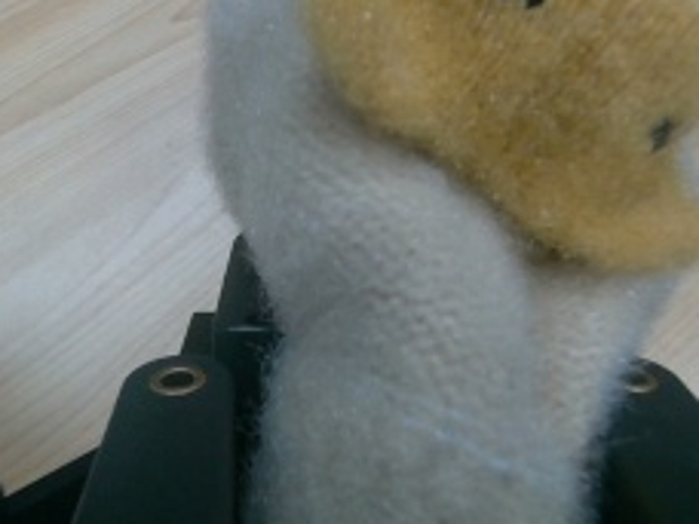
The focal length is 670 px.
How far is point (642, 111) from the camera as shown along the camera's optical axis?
0.065 metres

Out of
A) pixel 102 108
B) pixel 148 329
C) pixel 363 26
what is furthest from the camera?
pixel 102 108

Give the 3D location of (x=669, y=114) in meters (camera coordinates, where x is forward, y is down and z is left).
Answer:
(0.066, -0.014, -0.031)

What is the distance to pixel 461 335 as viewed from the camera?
0.208 ft

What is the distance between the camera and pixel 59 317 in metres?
0.242

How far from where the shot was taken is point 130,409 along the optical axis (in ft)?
0.237

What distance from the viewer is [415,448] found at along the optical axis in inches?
2.45

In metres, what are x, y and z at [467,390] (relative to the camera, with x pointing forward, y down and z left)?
(0.063, 0.012, -0.011)

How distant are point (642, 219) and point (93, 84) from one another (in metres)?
0.257

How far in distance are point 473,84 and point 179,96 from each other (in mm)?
235

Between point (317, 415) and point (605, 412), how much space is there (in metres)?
0.030

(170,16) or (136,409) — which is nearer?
(136,409)

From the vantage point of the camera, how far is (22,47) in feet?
0.908

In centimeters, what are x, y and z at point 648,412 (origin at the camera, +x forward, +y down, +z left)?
(7.5, 1.7, -3.3)

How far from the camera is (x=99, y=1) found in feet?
0.945

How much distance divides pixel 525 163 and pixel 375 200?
0.015 meters

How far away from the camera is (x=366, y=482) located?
6.4 cm

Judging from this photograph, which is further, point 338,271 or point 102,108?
point 102,108

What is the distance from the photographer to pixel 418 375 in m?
0.063

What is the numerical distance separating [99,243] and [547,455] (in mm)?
223

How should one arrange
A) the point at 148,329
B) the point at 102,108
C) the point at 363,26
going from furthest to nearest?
the point at 102,108
the point at 148,329
the point at 363,26

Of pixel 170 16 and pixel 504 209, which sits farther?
pixel 170 16
